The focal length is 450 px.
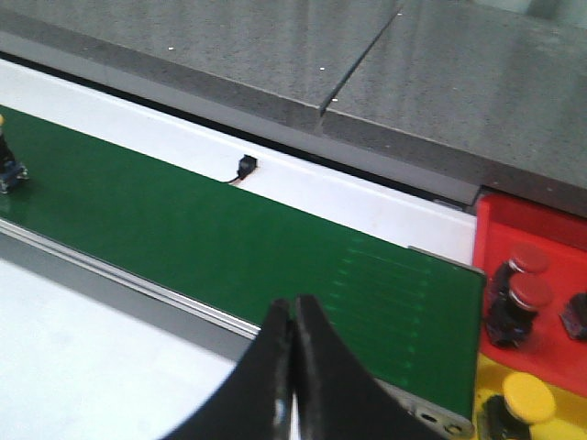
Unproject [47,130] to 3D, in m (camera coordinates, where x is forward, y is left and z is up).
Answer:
(0.537, 0.287, 0.093)

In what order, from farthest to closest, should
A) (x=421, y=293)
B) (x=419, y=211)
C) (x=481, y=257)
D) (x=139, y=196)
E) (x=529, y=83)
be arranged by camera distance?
(x=529, y=83) → (x=419, y=211) → (x=481, y=257) → (x=139, y=196) → (x=421, y=293)

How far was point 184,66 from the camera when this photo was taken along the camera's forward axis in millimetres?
633

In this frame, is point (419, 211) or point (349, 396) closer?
point (349, 396)

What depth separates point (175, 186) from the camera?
1.596 ft

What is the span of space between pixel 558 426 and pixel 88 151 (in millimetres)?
546

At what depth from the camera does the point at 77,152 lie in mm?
513

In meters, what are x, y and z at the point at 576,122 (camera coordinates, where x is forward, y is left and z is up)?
(0.635, -0.398, 0.121)

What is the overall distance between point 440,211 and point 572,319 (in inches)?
7.76

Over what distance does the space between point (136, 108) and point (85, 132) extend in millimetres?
91

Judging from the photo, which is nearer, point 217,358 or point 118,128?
point 217,358

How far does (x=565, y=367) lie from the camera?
446 mm

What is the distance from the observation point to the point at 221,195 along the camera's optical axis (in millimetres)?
483

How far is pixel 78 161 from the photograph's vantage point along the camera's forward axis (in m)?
0.503

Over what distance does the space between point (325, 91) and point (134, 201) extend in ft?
0.983

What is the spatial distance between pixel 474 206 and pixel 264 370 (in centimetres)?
58.8

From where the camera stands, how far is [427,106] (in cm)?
62.0

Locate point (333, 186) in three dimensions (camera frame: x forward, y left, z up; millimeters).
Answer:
(622, -59, 32)

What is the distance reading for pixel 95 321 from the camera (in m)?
0.441

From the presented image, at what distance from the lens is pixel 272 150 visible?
0.668 metres

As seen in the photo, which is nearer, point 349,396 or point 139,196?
point 349,396

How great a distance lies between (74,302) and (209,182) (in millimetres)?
180

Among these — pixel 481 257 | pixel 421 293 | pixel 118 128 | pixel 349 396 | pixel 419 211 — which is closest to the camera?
pixel 349 396
